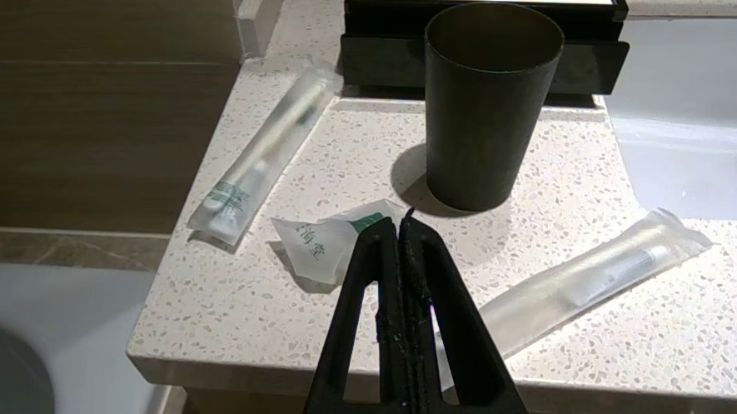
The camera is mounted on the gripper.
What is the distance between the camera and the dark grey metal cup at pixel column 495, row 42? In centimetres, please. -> ~33.0 cm.
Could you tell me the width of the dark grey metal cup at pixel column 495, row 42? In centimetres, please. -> ~6.5 cm.
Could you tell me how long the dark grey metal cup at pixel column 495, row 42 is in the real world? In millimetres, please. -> ~124 mm.
